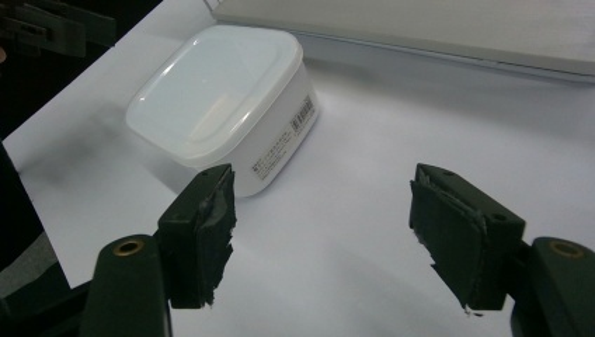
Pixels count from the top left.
**Question:** Could you tell me how far apart the spot at pixel (389, 226) and the spot at pixel (284, 138) really are (millimetres)?
**Answer:** 91 mm

**Question:** Based on this photo, what's the distance between the spot at pixel (254, 169) and the spot at pixel (393, 128) (millimetres)?
**Answer:** 101 mm

**Question:** How far into the scene is the spot at pixel (557, 131), counting from the camera (millimetres)?
**Answer:** 173 mm

**Question:** Give the depth of the spot at pixel (533, 106) relative to the camera. [millimetres]
**Answer:** 185 mm

**Question:** what is distance between the spot at pixel (557, 131) and the spot at pixel (96, 211)
[millimetres]
**Answer:** 364 mm

**Question:** camera distance: the spot at pixel (393, 128) less than the spot at pixel (389, 226)?
**Answer:** no

